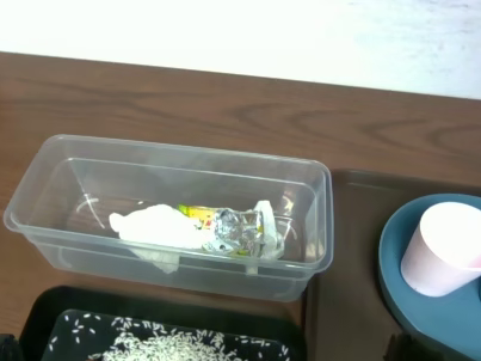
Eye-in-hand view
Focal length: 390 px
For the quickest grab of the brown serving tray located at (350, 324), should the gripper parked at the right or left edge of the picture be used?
Right

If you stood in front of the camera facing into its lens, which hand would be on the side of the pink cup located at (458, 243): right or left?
Left

